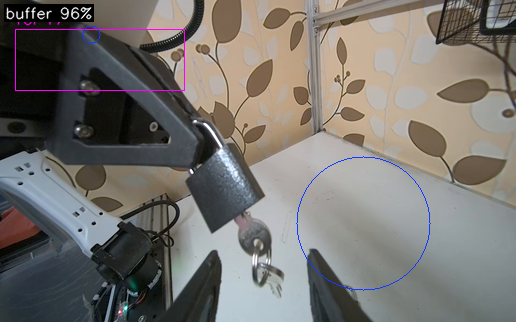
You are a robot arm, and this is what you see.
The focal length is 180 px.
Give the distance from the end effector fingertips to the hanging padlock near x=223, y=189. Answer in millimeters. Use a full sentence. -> The gap between the jaw tips and the hanging padlock near x=223, y=189 is about 42 mm.
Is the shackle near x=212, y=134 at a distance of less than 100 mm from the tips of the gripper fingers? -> yes
